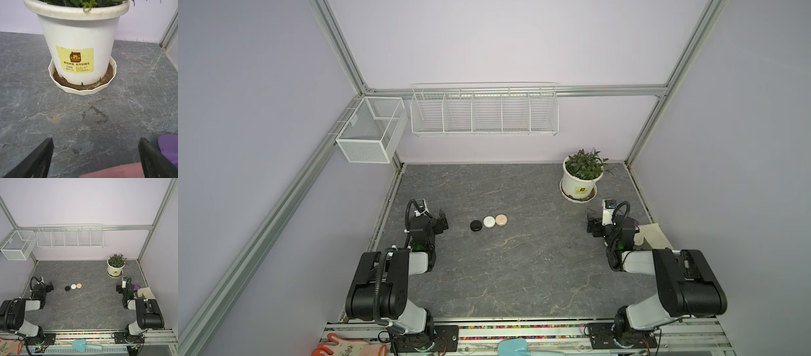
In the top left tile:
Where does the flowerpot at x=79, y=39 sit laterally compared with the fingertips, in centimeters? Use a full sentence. I need to move sideways to line up with the flowerpot at x=79, y=39, and the move is 2.3 cm left.
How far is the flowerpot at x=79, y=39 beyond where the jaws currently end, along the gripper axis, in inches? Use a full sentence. The flowerpot at x=79, y=39 lies ahead of the gripper tips, along the gripper axis, by 3.6 in.
